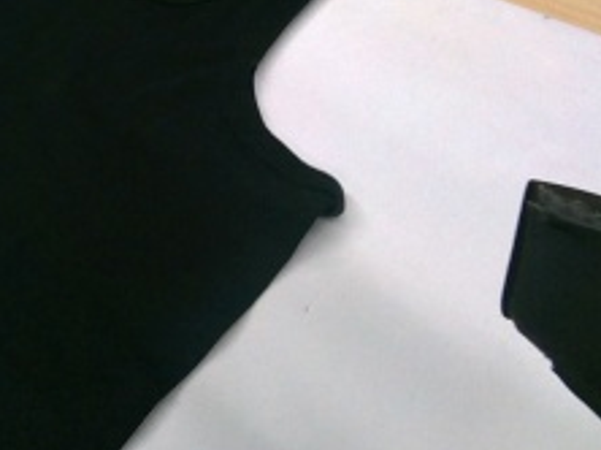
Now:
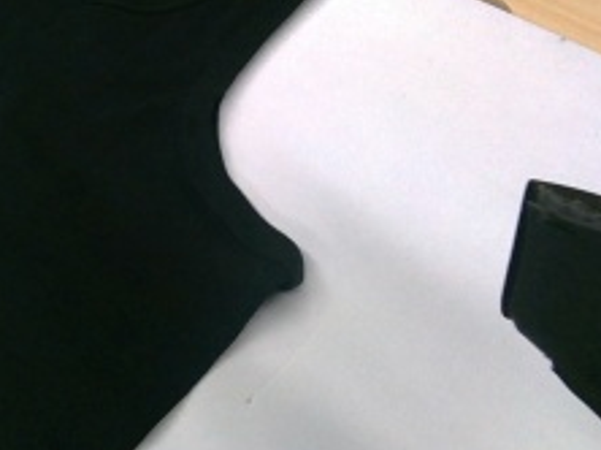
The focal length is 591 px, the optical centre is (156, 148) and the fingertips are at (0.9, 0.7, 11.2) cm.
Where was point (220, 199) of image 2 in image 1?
[263, 147]
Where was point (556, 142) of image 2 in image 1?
[550, 97]
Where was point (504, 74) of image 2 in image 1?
[499, 45]
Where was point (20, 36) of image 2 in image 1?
[67, 26]
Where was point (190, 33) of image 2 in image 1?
[221, 20]
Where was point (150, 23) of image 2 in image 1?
[183, 12]
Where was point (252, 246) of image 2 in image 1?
[297, 181]
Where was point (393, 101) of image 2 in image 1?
[406, 69]
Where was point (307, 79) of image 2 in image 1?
[328, 53]
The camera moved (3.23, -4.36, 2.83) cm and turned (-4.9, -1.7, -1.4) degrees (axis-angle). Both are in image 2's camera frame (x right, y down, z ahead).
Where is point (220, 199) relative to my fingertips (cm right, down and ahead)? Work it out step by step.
Match in image 1: (263, 147)
Lens distortion: small
Corrected for the turn = (263, 147) rotated by (4.9, 1.7, 1.4) degrees = (282, 99)
Parallax in y = 99 - 199 = -100 px
Pixels from centre = 99 - 148 = -49 px
Depth = (focal length × move down - pixels from centre × move ahead) / parallax = (591 × (-4.36) - (-49) × 2.83) / (-100) = (-2576.76 - (-138.67)) / (-100) = -2438.09 / (-100) = 24.4 cm
Right of the camera = (x - centre x) × depth / focal length = (220 - 156) × 24.4 / 591 = 2.6 cm
Down from the camera = (y - centre y) × depth / focal length = (199 - 148) × 24.4 / 591 = 2.1 cm
Offset = (right, down, depth) - fingertips = (2.6, 2.1, 24.4) - (0.9, 0.7, 11.2) = (1.7, 1.4, 13.2) cm
Is that point where the fingertips would close? no
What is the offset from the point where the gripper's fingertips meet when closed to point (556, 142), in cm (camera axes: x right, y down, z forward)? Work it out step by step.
Match in image 1: (550, 97)
Lens distortion: small
Corrected for the turn = (550, 97) rotated by (4.9, 1.7, 1.4) degrees = (582, 54)
Parallax in y = 54 - 142 = -88 px
Pixels from centre = 54 - 148 = -94 px
Depth = (focal length × move down - pixels from centre × move ahead) / parallax = (591 × (-4.36) - (-94) × 2.83) / (-88) = (-2576.76 - (-266.02)) / (-88) = -2310.74 / (-88) = 26.3 cm
Right of the camera ≈ 18.0 cm
Down from the camera ≈ -0.3 cm
Offset = (right, down, depth) - fingertips = (18.0, -0.3, 26.3) - (0.9, 0.7, 11.2) = (17.1, -1.0, 15.1) cm
Is that point where the fingertips would close? no
